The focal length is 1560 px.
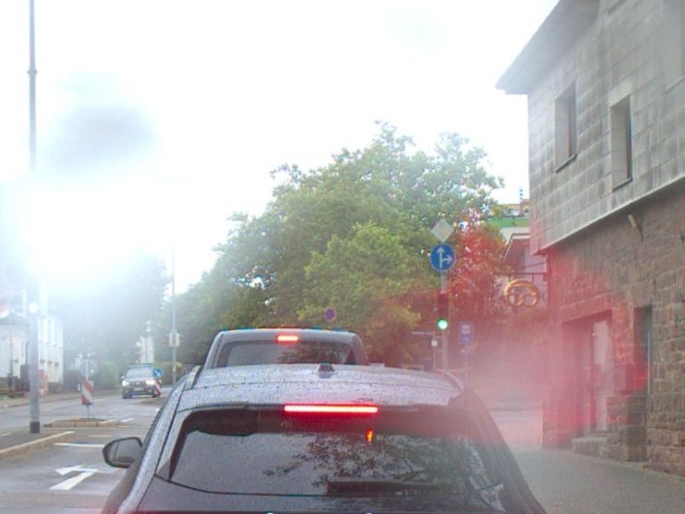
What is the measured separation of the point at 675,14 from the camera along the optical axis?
19.4m

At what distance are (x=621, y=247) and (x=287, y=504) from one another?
17.7 m

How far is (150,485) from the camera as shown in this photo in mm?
5309

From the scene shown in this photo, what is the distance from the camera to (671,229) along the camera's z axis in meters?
20.0

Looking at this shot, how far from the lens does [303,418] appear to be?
529cm

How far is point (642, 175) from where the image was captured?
2043cm

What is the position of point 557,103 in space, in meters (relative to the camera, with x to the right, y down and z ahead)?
(3.49, -2.35, 25.48)

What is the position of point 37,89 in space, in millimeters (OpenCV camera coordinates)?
(-6272, -3277, 32304)

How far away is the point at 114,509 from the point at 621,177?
56.4 ft

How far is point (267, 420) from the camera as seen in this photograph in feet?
17.4

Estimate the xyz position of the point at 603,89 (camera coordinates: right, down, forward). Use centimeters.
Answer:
(369, -225, 2235)

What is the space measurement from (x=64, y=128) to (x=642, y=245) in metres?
14.7

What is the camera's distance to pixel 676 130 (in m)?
18.9

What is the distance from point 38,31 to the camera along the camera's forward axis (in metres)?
32.5

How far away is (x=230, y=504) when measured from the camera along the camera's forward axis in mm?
5297
